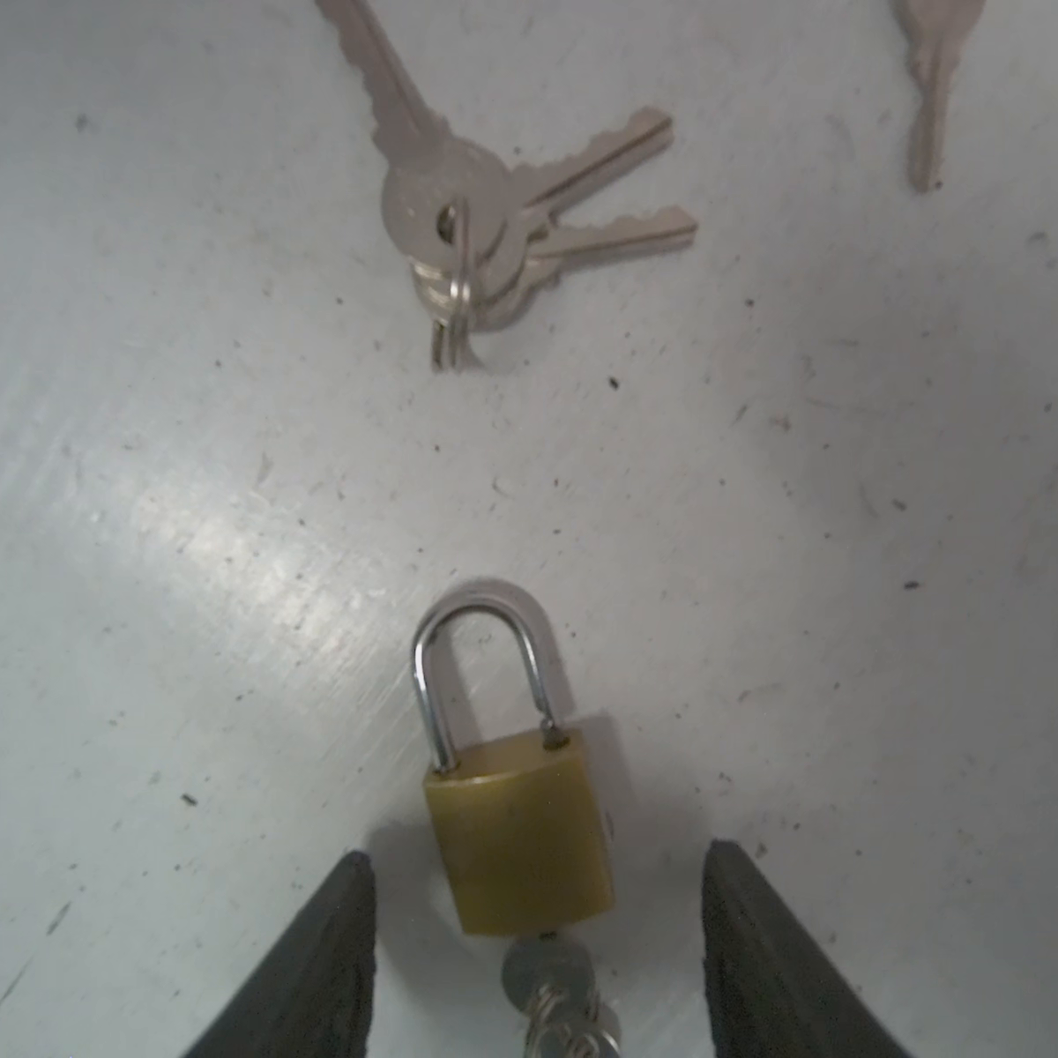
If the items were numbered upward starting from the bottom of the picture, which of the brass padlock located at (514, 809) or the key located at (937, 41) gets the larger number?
the key
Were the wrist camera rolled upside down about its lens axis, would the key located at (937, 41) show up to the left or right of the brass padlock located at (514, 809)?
left
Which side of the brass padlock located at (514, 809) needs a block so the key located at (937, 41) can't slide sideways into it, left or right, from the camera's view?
right
